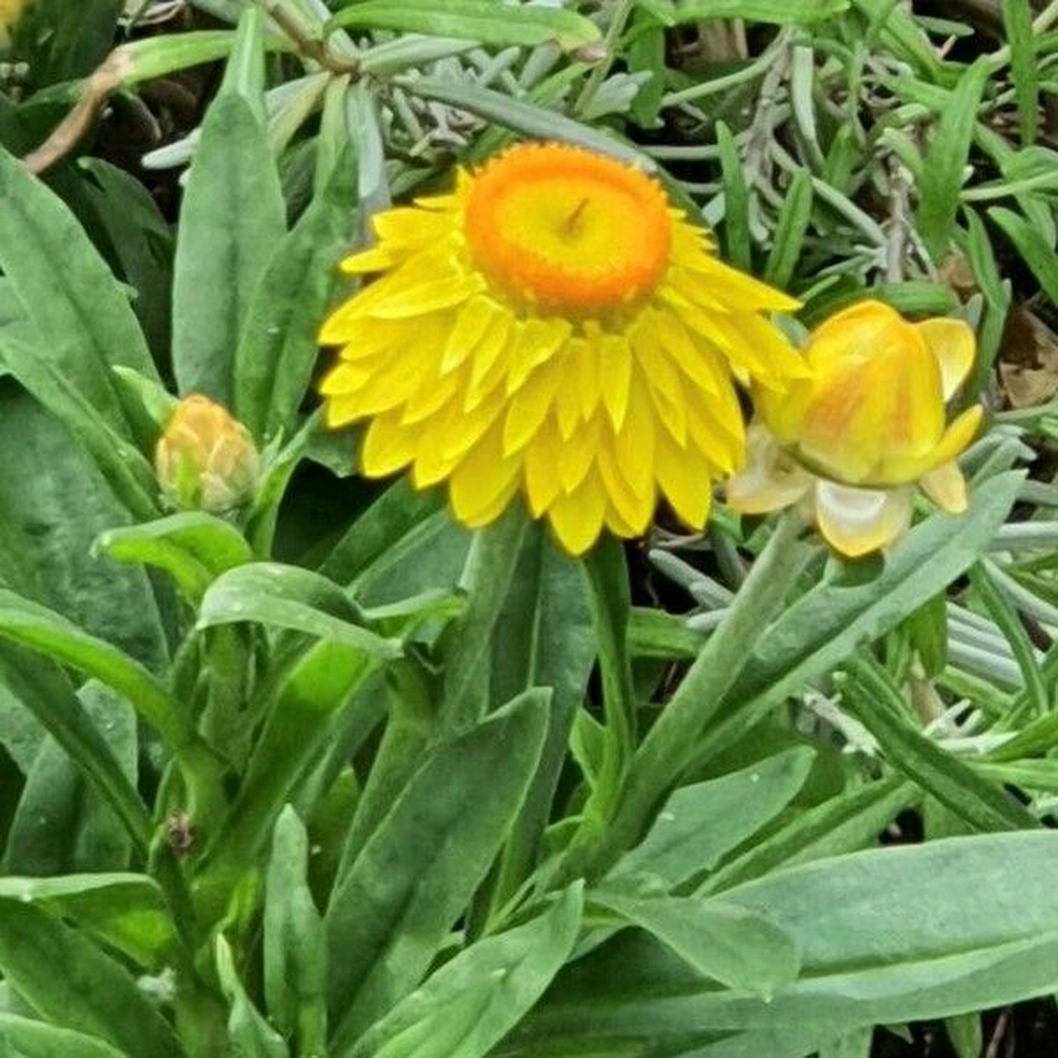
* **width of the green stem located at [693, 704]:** 0.5 centimeters.
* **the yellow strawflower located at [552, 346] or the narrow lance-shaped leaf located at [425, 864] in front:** The yellow strawflower.
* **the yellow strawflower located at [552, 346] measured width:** 4.6 centimeters.
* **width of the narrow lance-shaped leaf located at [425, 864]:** 1.3 centimeters.
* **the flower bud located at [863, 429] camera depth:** 27.9 centimeters.
